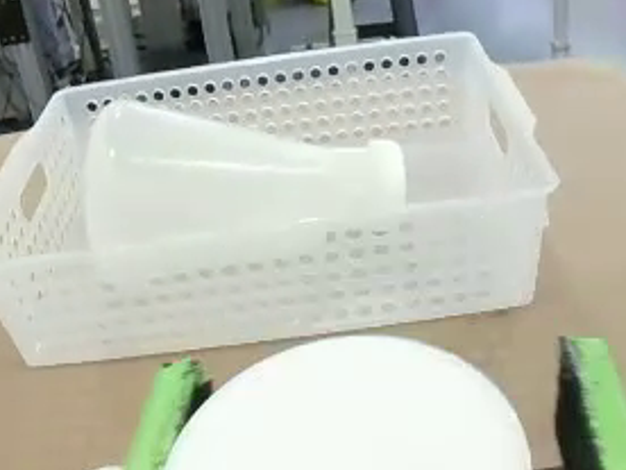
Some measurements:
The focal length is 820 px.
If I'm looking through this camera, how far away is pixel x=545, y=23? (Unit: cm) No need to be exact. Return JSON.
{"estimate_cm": 306}
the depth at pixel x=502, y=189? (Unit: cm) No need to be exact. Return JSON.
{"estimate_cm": 45}
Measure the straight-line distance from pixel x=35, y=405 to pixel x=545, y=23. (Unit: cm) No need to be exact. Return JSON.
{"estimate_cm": 301}
